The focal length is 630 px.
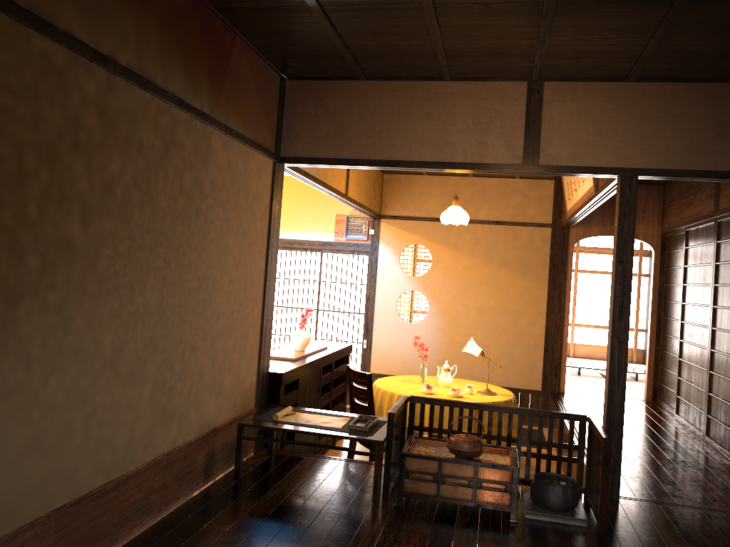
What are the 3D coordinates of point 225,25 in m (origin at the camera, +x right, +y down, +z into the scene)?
(-0.77, -1.27, 3.49)

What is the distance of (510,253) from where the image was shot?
787cm

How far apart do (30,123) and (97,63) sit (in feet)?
1.41

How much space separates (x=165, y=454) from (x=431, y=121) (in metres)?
2.60

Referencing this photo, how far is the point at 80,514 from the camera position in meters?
2.49

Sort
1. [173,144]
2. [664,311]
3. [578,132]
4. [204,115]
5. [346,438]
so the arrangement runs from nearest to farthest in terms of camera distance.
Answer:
[173,144]
[204,115]
[346,438]
[578,132]
[664,311]

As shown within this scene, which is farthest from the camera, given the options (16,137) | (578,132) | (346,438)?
(578,132)

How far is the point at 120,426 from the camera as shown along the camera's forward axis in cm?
274

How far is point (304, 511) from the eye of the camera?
3336 millimetres

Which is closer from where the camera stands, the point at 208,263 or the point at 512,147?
the point at 208,263

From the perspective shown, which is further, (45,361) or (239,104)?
(239,104)

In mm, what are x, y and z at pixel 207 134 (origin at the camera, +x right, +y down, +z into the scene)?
(-837, -641, 3366)

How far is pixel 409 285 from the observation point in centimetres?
811

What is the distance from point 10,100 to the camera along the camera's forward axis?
2.02 m

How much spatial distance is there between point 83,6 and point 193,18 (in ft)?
2.84

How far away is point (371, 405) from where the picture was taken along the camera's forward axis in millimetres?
4818

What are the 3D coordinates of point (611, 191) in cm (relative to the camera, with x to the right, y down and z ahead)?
(183, -48, 470)

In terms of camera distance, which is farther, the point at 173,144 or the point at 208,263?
the point at 208,263

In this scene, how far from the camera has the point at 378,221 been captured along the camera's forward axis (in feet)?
27.0

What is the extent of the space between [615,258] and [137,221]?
2814 mm

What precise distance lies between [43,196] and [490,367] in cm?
647

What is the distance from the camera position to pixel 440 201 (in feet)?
26.5

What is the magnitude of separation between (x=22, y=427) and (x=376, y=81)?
3051 millimetres
